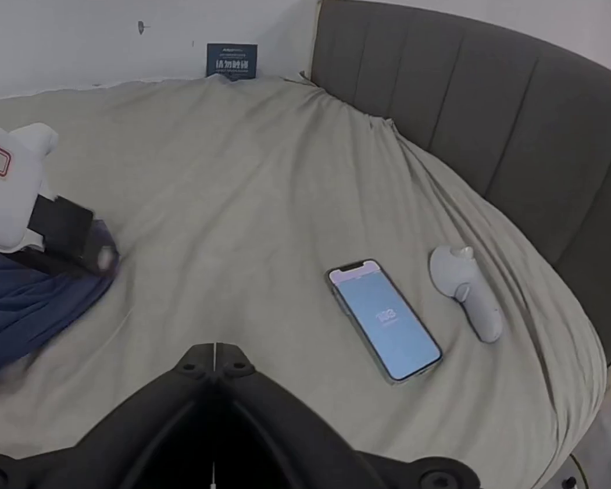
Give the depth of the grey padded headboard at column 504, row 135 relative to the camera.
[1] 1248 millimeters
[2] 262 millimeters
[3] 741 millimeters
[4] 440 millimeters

4

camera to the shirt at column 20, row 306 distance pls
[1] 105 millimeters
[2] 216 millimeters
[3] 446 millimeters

2

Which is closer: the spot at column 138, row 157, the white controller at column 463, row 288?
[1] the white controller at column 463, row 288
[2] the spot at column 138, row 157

1

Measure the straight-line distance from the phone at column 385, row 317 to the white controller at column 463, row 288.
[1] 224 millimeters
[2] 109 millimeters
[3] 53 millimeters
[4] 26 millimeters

2

